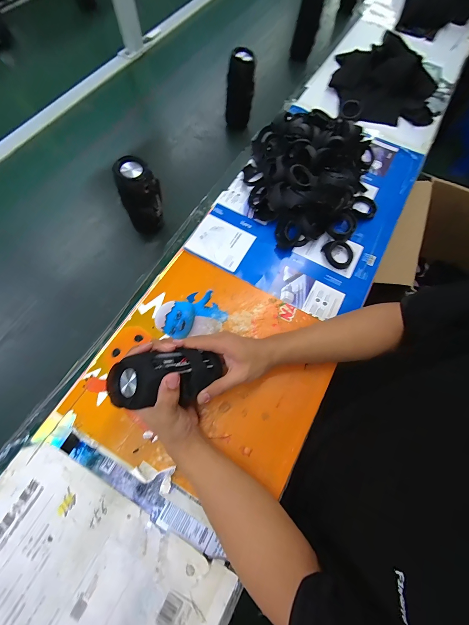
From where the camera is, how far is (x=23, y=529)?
0.374 m

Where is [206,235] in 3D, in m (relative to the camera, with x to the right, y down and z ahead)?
(-0.061, -0.165, 0.567)

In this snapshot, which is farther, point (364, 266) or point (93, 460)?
point (364, 266)

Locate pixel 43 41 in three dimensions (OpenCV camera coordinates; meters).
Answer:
(-0.714, -1.013, 0.993)

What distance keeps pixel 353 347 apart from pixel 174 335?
1.003 feet

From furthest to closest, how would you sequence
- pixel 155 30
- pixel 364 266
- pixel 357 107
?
1. pixel 155 30
2. pixel 357 107
3. pixel 364 266

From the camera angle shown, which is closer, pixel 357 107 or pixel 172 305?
pixel 172 305

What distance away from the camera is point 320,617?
0.914 feet

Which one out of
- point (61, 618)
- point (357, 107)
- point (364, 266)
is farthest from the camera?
point (357, 107)

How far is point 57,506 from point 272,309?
453 mm

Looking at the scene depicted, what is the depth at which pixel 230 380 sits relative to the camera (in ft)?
1.267

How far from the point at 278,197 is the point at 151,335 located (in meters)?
0.369

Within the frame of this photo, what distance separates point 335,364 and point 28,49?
1.532m

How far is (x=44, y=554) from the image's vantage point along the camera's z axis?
0.363m

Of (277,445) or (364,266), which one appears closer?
(277,445)

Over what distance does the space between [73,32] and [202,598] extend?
5.449ft

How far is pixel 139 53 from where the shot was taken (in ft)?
2.750

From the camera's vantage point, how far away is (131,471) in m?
0.401

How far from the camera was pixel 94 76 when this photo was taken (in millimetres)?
866

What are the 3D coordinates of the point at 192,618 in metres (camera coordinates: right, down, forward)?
(-0.055, 0.400, 0.346)

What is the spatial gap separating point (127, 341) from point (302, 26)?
1026 millimetres

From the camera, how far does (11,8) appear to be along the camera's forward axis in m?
0.912

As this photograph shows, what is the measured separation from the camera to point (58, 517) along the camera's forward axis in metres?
0.378
